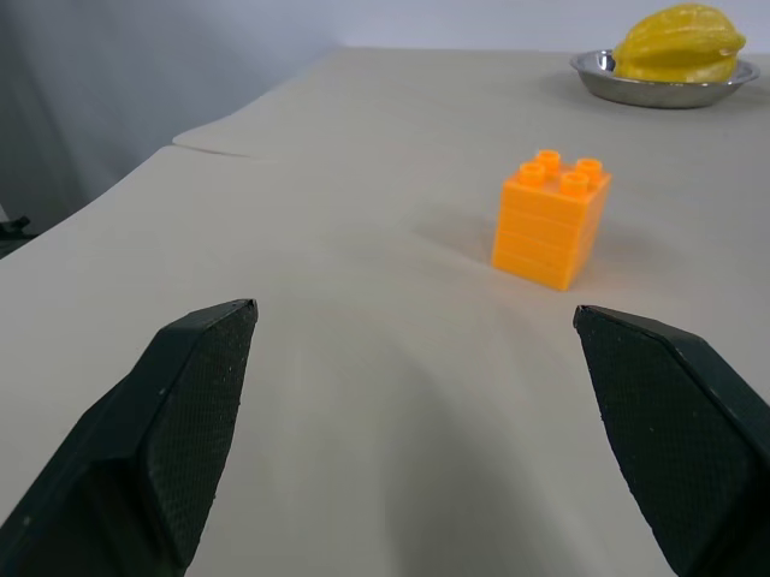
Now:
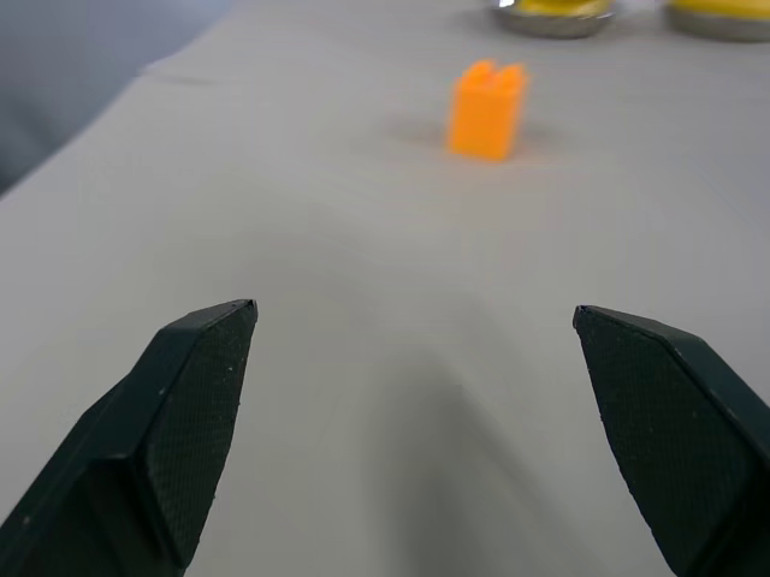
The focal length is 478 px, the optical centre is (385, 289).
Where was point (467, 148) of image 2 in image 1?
[513, 264]
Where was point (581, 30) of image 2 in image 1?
[699, 99]
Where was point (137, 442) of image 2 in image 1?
on the gripper
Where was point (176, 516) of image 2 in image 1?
on the gripper
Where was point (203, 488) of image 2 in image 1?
on the gripper
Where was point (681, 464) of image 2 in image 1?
on the gripper
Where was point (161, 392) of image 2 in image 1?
on the gripper
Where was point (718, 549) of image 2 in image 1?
on the gripper
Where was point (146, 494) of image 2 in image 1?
on the gripper
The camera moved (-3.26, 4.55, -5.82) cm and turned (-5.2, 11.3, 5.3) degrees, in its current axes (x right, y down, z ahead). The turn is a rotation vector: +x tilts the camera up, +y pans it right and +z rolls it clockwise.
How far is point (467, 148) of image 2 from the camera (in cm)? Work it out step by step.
Same point in image 1: (513, 264)
Lens distortion: small
Corrected for the turn = (513, 264) rotated by (5.2, -11.3, -5.3) degrees = (412, 214)
Shift in y = 214 - 148 = 66 px
Pixels from centre = 214 - 289 = -75 px
Depth = (focal length · move down - pixels from centre · move ahead) / shift = (478 · 4.55 - (-75) · (-5.82)) / 66 = (2174.9 - 436.5) / 66 = 1738.4 / 66 = 26.3 cm
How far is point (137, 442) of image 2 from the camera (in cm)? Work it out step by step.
Same point in image 1: it moves with the camera, so can't triangulate
Depth by eye ≈ 5.7 cm
